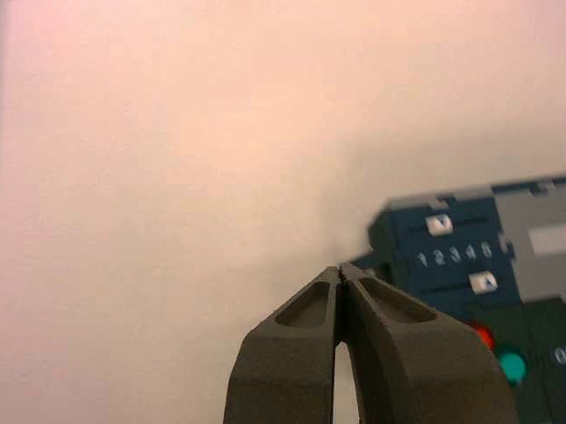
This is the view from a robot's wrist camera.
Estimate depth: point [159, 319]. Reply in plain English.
Roughly 16.4 inches from the viewpoint.
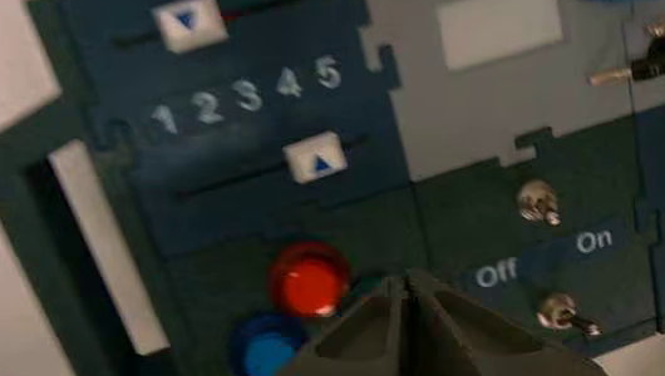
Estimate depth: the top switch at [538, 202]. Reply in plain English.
Roughly 8.7 inches from the viewpoint.
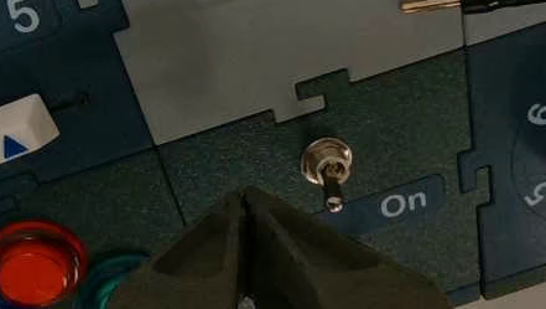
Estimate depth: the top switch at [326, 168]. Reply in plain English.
Roughly 6.7 inches from the viewpoint.
